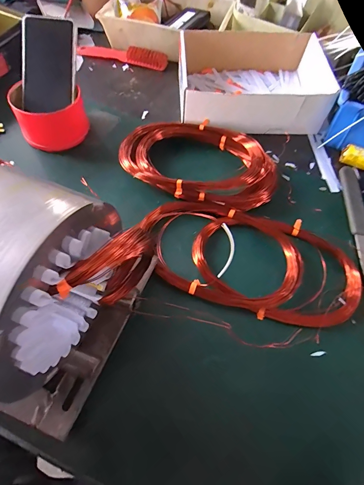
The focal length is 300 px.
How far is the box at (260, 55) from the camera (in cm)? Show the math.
Opposite edges: (178, 81), (339, 86)
Real size across the view ≈ 28.5 cm
Size in the image = √((339 - 178)² + (86 - 81)²) = 161 px
Depth = focal length · real size / size in the image = 300 · 28.5 / 161 = 53.1 cm
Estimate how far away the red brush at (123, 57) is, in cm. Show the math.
Opposite edges: (77, 47), (167, 64)
Real size across the view ≈ 18.5 cm
Size in the image = √((167 - 77)² + (64 - 47)²) = 92 px
Depth = focal length · real size / size in the image = 300 · 18.5 / 92 = 60.3 cm
